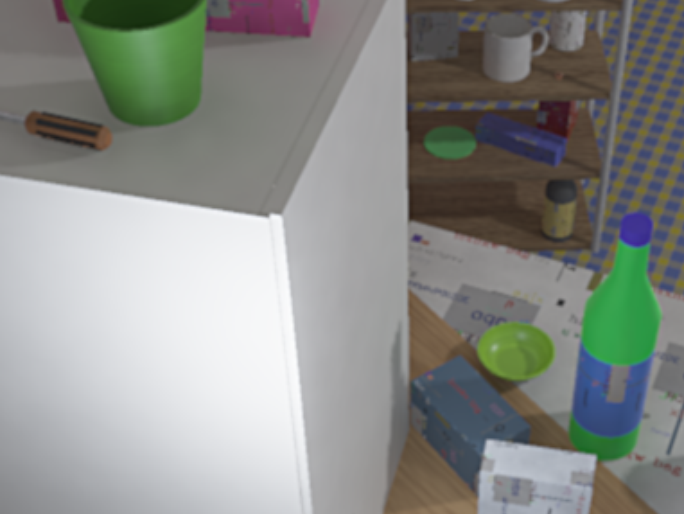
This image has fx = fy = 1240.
Tell me the distance from the camera to the cup at column 149, row 58. Use centimeters. No need to be exact. Answer in a sentence.
The distance from the camera to the cup at column 149, row 58 is 78 cm.
Please report the distance between the lens and the bottle at column 616, row 351. Use centimeters. No need to be exact. Answer in a sentence.
The bottle at column 616, row 351 lies at roughly 118 cm from the camera.
Let me know the depth of point column 641, row 238. Use centimeters. No need to be exact. Answer in a sentence.
From the look of it, point column 641, row 238 is 111 cm from the camera.
Estimate how far from the lens point column 679, row 498 is. Use centimeters. No need to be exact. Answer in a sentence.
The camera sees point column 679, row 498 at a depth of 125 cm.
Give the depth of point column 654, row 141 relative to the camera. Use centimeters. No need to be exact. Answer in a sentence.
The camera is separated from point column 654, row 141 by 282 cm.
